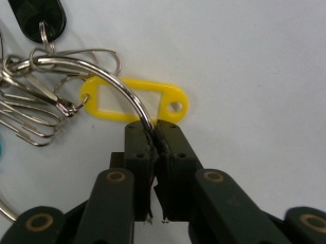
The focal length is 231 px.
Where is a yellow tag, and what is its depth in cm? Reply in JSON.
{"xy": [171, 95], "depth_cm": 9.8}
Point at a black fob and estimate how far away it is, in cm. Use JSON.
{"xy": [36, 18], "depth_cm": 10.3}
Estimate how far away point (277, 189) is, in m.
0.111
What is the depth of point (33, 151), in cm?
11.4
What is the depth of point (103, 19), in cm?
10.6
